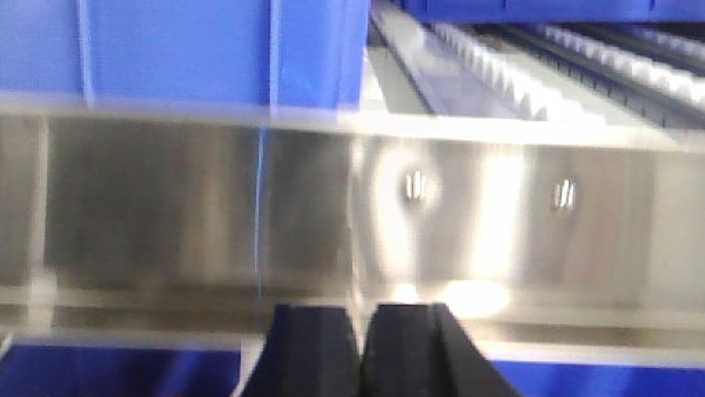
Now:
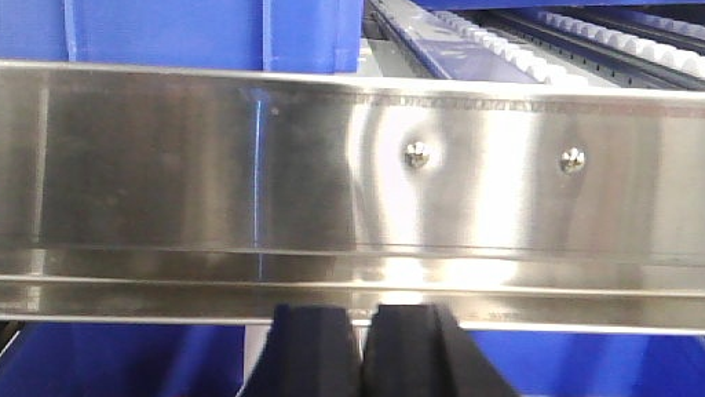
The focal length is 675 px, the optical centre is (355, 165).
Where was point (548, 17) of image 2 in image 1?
[547, 31]
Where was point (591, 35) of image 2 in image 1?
[588, 53]
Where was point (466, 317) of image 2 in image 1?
hidden
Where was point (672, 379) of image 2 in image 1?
[663, 393]
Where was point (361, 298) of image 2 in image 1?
hidden
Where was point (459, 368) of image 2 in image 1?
on the gripper
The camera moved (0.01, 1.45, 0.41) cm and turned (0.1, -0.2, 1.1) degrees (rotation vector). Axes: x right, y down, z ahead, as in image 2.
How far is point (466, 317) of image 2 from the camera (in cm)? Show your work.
Same point in image 1: hidden, so can't triangulate
Depth ≈ 27.9 cm
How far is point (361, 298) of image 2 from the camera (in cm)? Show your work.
Same point in image 1: hidden, so can't triangulate
Depth ≈ 27.5 cm
